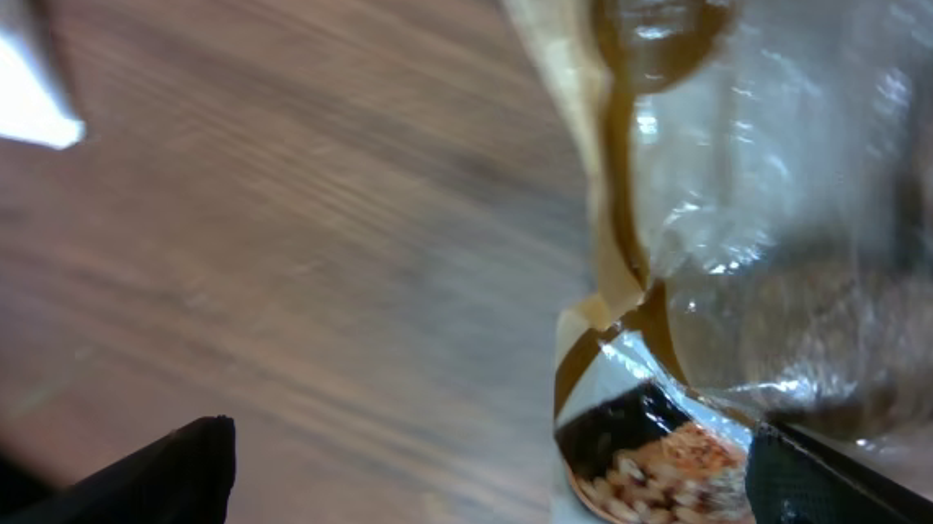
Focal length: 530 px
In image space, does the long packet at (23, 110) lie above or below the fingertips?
Above.
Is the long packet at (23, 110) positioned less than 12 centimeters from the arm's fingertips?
No.
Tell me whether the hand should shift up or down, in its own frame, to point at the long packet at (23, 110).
Up.
